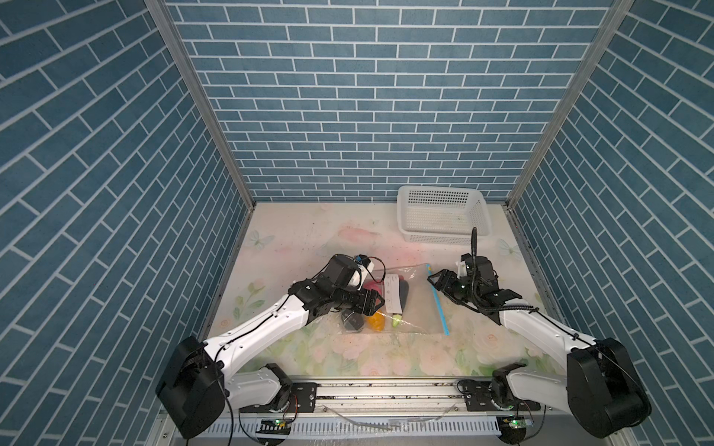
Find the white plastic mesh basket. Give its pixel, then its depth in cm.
(435, 215), 118.9 cm
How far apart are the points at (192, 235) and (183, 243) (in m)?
0.043
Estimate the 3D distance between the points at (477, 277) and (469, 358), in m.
0.306
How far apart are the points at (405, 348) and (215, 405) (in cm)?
54.9
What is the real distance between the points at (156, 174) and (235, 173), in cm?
40.6
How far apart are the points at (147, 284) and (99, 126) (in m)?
0.373
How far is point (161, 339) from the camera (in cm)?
73.7
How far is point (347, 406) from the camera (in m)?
0.744
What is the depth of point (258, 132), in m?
0.995
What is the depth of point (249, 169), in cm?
112.4
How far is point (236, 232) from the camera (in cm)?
116.9
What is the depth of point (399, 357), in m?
0.826
